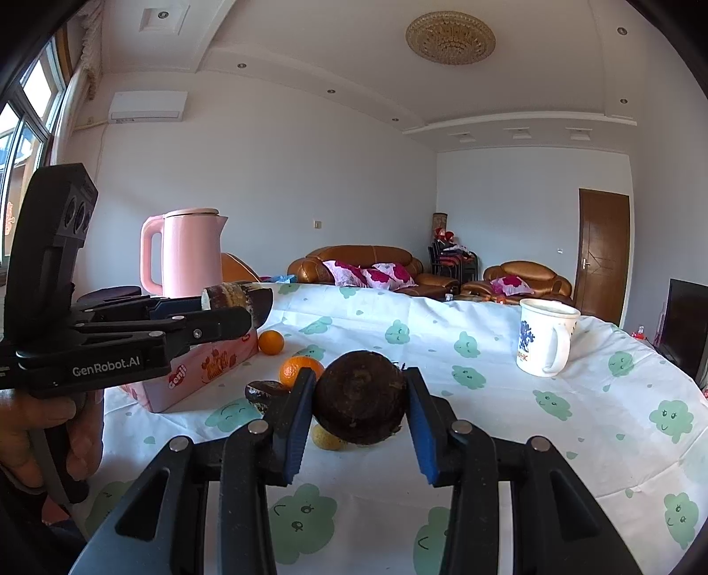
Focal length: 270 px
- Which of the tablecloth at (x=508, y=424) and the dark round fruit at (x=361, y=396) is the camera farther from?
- Depth comparison of the tablecloth at (x=508, y=424) and the dark round fruit at (x=361, y=396): the farther is the tablecloth.
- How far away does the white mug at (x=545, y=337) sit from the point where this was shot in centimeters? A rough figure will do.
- The white mug at (x=545, y=337) is at a depth of 30 centimetres.
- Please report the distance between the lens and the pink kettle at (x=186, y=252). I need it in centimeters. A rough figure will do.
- The z-distance from the camera to the pink kettle at (x=186, y=252) is 44 centimetres.
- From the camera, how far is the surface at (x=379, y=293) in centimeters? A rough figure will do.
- In camera coordinates, the surface at (x=379, y=293) has a depth of 53 centimetres.
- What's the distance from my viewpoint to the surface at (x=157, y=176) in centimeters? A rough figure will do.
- Relative to the camera, the surface at (x=157, y=176) sits at a depth of 179 centimetres.
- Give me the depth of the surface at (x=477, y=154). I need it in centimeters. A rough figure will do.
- The surface at (x=477, y=154) lies at roughly 390 centimetres from the camera.
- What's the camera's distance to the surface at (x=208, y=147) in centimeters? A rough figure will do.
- The range from the camera to the surface at (x=208, y=147) is 205 centimetres.
